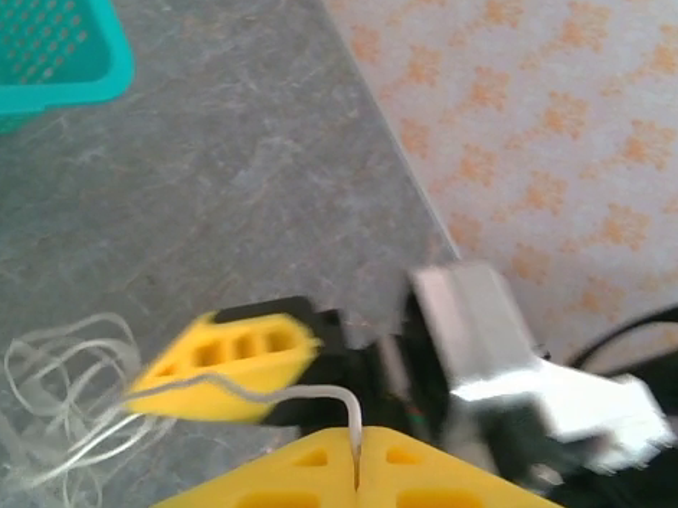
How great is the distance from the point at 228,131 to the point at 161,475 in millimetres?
290

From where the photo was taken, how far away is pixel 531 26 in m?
0.615

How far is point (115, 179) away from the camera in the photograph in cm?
42.1

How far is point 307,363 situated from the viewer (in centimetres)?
19.8

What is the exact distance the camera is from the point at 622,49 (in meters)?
0.568

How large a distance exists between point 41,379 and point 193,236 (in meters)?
0.152

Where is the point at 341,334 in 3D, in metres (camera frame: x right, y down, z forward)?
(0.001, 0.029, 0.207)

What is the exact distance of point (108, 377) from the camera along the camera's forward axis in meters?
0.370

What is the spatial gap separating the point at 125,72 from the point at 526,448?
0.299 metres

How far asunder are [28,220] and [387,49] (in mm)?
514

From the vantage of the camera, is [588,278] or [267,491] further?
[588,278]

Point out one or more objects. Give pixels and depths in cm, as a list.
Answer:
- grey tabletop (228, 146): 50.3 cm

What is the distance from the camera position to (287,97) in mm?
576

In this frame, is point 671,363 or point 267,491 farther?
point 671,363

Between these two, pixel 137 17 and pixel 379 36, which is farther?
pixel 379 36

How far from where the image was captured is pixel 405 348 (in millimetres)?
211

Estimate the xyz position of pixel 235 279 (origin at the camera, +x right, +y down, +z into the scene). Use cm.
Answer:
(-8.3, 2.1, 45.9)

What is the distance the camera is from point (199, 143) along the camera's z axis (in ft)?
1.584
